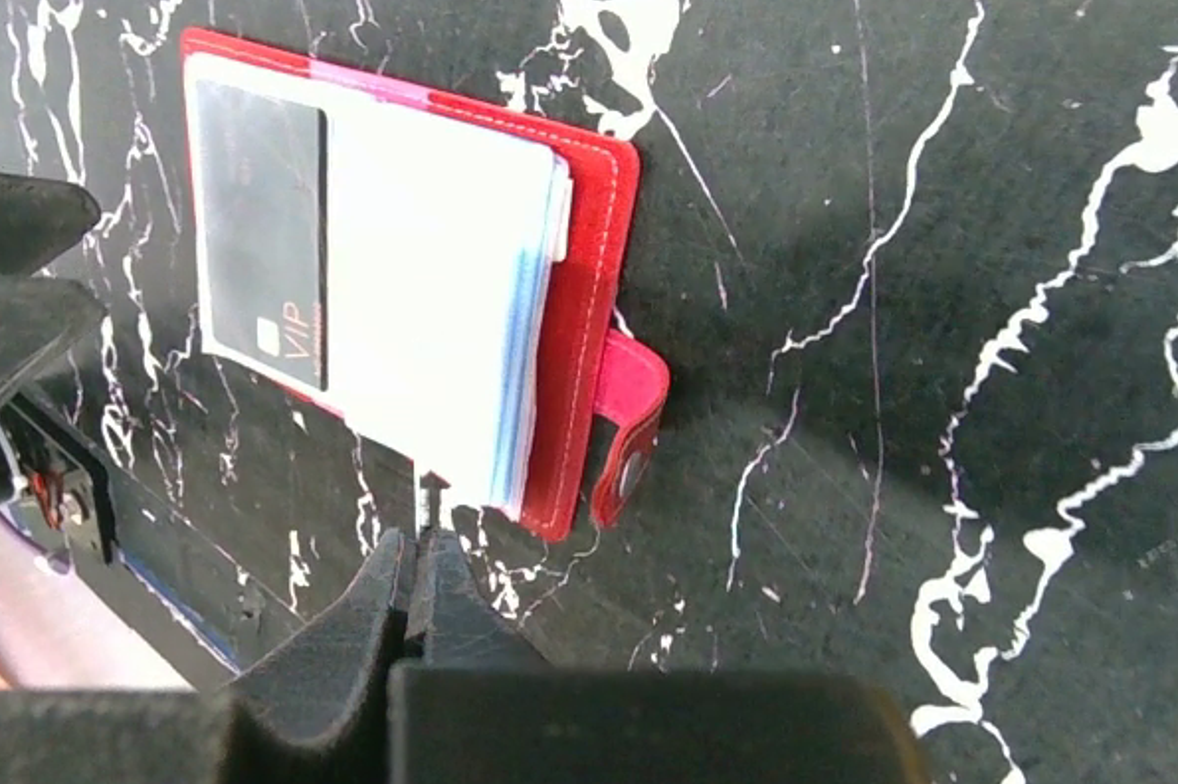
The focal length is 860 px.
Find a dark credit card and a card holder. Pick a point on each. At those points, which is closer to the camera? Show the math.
Dark credit card: at (260, 155), depth ≈ 24.1 cm
Card holder: at (604, 379), depth ≈ 20.1 cm
Depths: 20.1 < 24.1
Closer: card holder
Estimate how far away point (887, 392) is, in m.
0.16
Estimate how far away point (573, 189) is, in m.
0.19
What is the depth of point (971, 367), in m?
0.15
